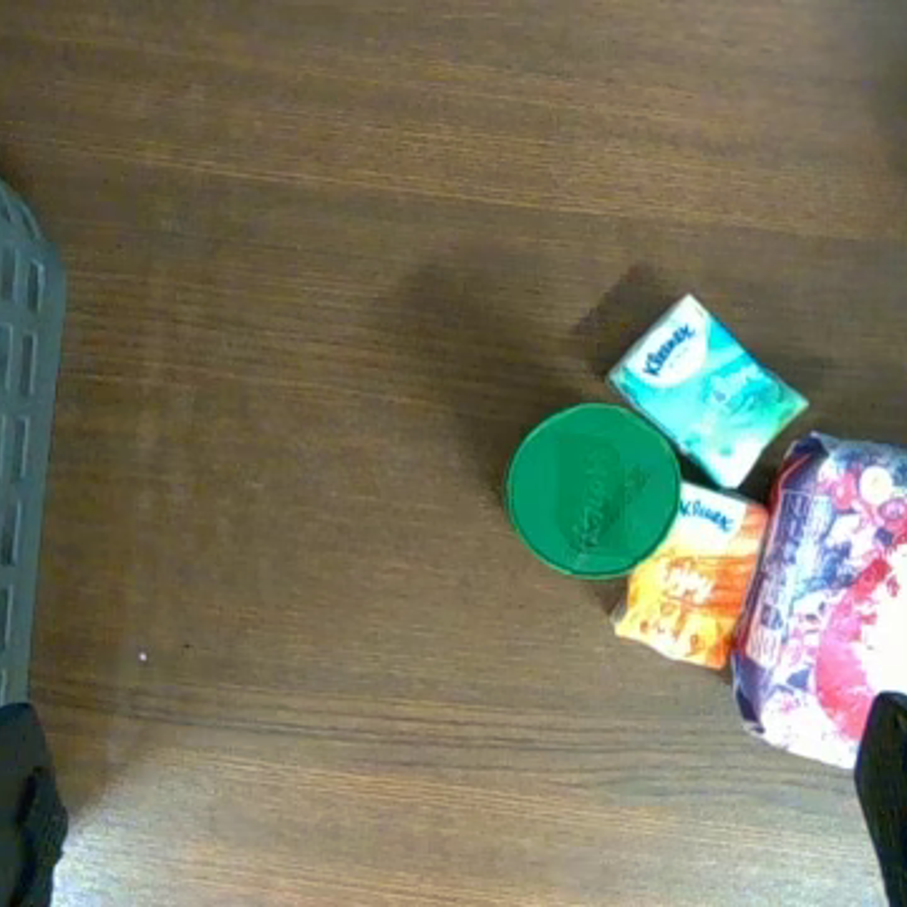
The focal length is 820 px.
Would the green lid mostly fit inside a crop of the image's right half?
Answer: Yes.
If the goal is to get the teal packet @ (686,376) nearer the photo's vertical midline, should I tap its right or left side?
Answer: Right.
